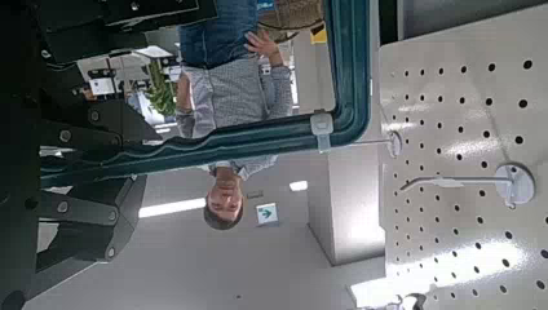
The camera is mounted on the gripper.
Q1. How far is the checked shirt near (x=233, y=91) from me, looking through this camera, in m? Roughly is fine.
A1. 1.3

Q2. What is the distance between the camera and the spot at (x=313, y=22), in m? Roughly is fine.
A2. 1.8

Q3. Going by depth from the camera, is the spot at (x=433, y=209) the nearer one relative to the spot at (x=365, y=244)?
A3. yep

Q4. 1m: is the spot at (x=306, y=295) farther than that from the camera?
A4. yep

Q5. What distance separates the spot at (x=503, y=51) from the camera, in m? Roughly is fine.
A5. 0.2

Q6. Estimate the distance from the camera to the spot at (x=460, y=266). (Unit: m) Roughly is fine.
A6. 0.3

